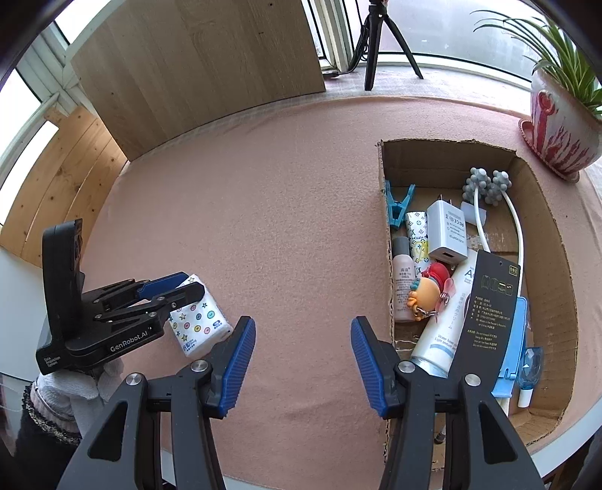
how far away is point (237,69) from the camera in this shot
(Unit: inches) About 12.3in from the camera.
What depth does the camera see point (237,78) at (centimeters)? The depth is 32.8cm.
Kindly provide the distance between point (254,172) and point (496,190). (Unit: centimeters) 29.6cm or so.
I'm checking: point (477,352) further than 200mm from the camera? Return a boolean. False
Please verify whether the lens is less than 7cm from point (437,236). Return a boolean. False
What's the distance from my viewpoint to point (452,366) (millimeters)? The camera is 119mm from point (452,366).
